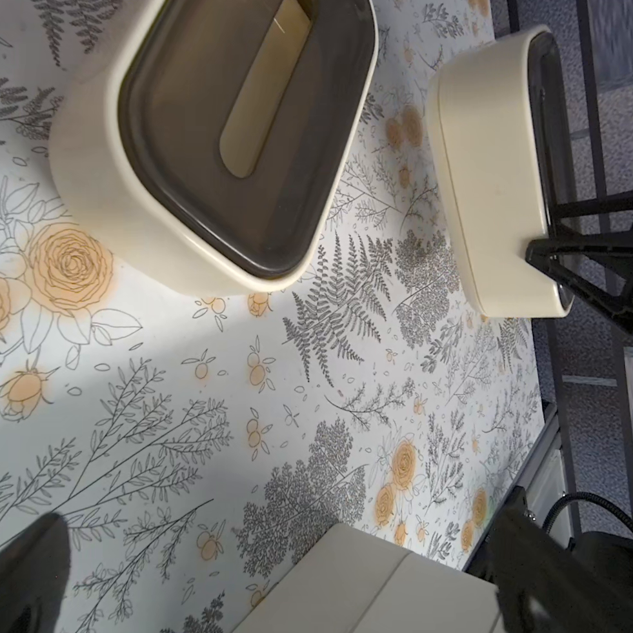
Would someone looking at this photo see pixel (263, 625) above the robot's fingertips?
no
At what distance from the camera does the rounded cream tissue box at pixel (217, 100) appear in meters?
roughly 0.18 m
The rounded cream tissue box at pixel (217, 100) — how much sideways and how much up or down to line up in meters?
left: 0.02 m and up: 0.07 m
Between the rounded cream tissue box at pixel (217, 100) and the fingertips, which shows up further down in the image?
the fingertips
